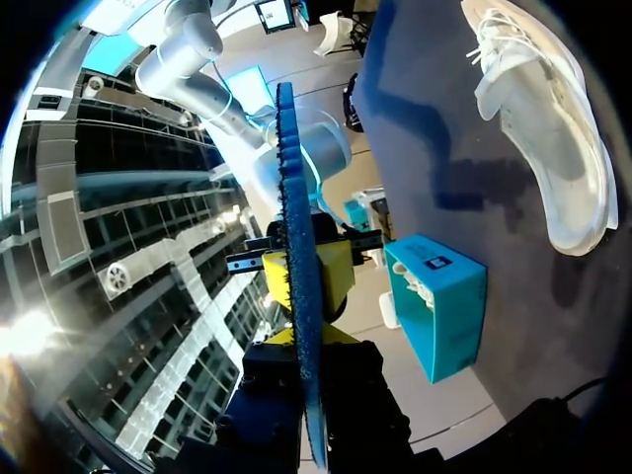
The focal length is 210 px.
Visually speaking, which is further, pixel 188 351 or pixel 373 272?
pixel 188 351

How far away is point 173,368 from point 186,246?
3153 millimetres

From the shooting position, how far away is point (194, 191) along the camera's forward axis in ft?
18.55

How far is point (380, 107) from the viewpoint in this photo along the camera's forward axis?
0.57 m

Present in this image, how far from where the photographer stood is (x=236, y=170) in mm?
1775

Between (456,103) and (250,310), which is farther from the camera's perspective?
(250,310)

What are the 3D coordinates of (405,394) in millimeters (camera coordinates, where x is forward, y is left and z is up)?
(1300, -774, -1291)

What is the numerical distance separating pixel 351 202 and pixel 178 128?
6.38 m

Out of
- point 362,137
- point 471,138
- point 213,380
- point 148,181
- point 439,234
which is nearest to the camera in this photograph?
point 471,138

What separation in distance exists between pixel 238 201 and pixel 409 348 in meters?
7.12

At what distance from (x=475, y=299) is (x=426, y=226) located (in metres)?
0.30

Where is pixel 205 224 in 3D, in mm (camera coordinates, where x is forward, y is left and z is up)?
(5688, 3249, 531)

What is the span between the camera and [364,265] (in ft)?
9.04

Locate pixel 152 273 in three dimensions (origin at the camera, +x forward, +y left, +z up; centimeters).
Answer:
(366.3, 365.0, -69.5)

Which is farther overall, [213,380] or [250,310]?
[250,310]

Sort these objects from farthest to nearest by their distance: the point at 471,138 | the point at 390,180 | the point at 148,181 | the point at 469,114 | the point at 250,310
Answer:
the point at 250,310, the point at 148,181, the point at 390,180, the point at 471,138, the point at 469,114

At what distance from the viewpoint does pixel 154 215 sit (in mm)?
4195

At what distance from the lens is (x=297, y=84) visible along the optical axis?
1.71m

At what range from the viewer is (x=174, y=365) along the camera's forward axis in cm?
339.3

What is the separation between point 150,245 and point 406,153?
515.2cm

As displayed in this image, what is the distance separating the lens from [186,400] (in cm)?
326.2

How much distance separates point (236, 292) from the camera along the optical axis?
19.816 feet

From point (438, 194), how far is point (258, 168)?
1.383 ft
